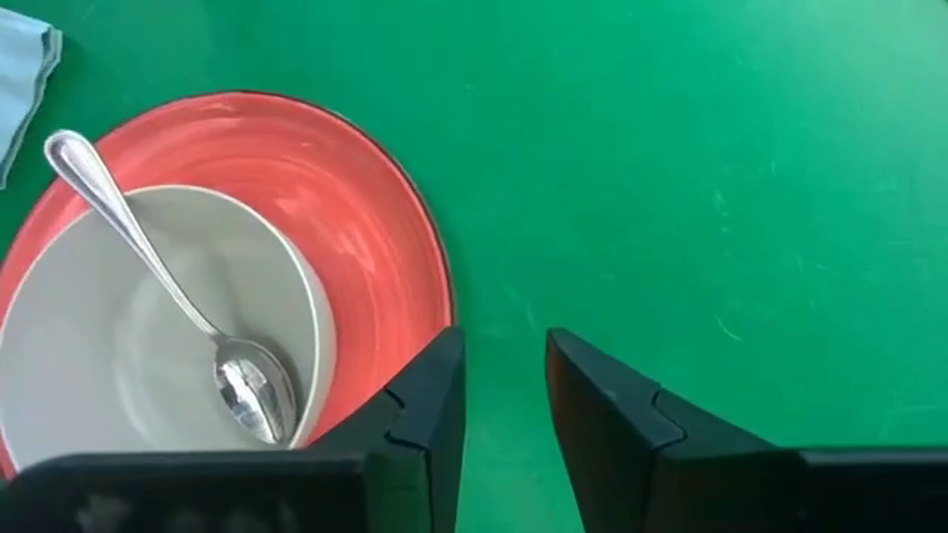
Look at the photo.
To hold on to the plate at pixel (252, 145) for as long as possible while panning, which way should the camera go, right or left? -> Left.
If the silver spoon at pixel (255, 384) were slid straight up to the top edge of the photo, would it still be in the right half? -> No.
